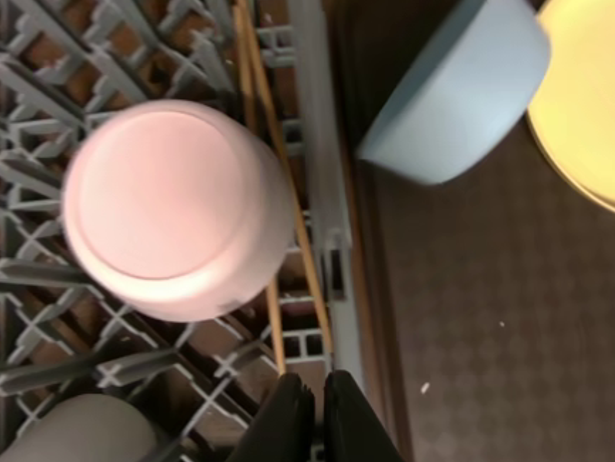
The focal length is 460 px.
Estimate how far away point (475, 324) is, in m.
0.288
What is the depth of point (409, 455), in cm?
27.7
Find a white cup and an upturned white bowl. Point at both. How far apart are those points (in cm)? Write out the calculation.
White cup: pixel (64, 444), depth ~ 22.0 cm
Upturned white bowl: pixel (176, 203), depth ~ 20.5 cm
Gap across the image ~ 12.9 cm
Depth gap = 22.0 - 20.5 = 1.5 cm
Straight-line distance = sqrt(gap across the image**2 + depth gap**2) = sqrt(12.9**2 + 1.5**2) = 13.0 cm
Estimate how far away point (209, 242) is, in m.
0.200
